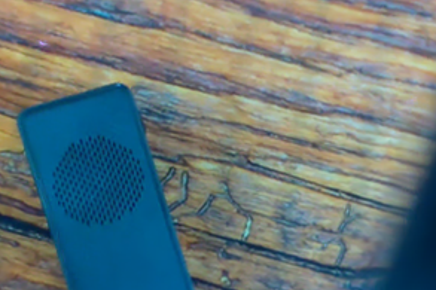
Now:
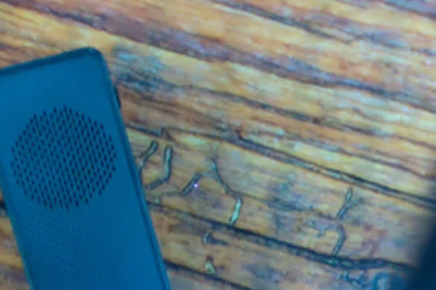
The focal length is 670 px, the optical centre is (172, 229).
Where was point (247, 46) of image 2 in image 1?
[252, 81]
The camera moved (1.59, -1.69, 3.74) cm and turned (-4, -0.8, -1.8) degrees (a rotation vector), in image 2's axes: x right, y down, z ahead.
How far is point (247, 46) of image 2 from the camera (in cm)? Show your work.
Match in image 1: (252, 81)
Lens distortion: small
With the camera's turn undone = (252, 81) rotated by (4, 0.8, 1.8) degrees = (268, 34)
Parallax in x = 268 - 247 = 21 px
Pixels from centre = 268 - 172 = 96 px
Depth = (focal length * move right - pixels from centre * move ahead) / parallax = (670 * 1.59 - 96 * 3.74) / 21 = (1065.3 - 359.04) / 21 = 706.26 / 21 = 33.6 cm
